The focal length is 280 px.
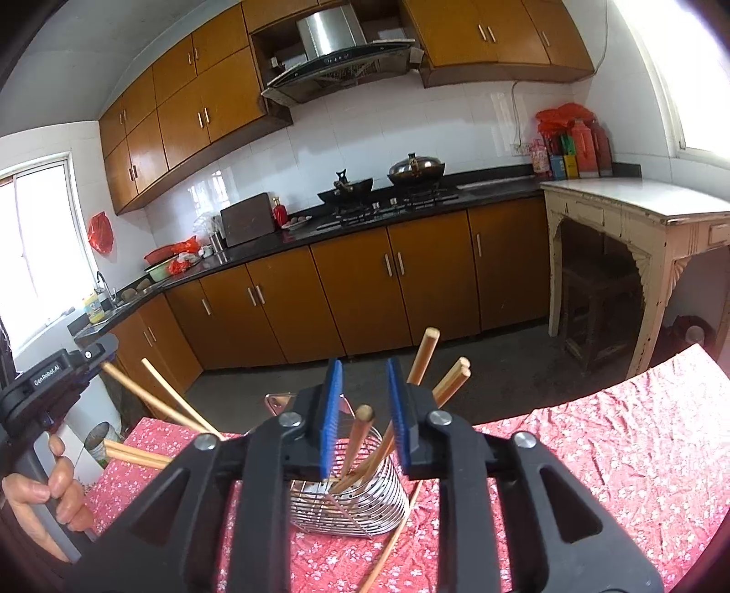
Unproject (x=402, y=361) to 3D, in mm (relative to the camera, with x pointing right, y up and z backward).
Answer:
(206, -341, -1451)

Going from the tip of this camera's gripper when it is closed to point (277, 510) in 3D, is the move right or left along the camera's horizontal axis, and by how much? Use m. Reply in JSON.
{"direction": "left", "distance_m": 0.020}

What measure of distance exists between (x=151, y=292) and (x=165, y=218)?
0.879 meters

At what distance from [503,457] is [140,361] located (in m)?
1.863

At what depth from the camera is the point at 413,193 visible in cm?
139.6

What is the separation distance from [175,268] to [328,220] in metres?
1.245

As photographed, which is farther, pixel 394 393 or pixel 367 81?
pixel 367 81

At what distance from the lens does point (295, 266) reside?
53.42 inches

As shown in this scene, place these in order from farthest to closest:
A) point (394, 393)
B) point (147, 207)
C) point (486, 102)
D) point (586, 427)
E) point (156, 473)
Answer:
point (147, 207) → point (486, 102) → point (156, 473) → point (586, 427) → point (394, 393)

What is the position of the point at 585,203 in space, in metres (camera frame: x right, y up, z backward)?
(0.757, 0.321, -0.696)

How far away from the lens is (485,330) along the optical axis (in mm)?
1483

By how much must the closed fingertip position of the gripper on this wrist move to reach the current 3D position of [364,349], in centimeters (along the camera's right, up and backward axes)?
(0.4, -25.2, -141.1)

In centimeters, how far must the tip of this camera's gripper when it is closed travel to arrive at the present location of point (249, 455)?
7.5

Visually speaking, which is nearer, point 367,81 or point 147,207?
point 367,81

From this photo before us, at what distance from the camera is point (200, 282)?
146.6cm

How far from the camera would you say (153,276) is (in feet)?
5.861

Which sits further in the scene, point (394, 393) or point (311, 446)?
point (394, 393)

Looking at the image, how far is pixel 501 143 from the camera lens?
4.735ft

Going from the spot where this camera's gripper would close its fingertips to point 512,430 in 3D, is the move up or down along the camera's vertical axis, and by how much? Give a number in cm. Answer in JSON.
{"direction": "down", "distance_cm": 13.6}

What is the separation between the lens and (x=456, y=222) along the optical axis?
1.181 meters

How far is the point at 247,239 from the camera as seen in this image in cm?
182.7

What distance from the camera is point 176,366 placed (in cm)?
154.6

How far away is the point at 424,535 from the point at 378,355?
1.379m

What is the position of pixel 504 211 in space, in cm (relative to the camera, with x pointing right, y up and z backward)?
(64.3, 39.2, -112.2)

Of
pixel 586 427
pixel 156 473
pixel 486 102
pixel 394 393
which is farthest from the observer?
pixel 486 102

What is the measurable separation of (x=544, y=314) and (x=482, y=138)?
114.0 cm

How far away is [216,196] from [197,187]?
212 millimetres
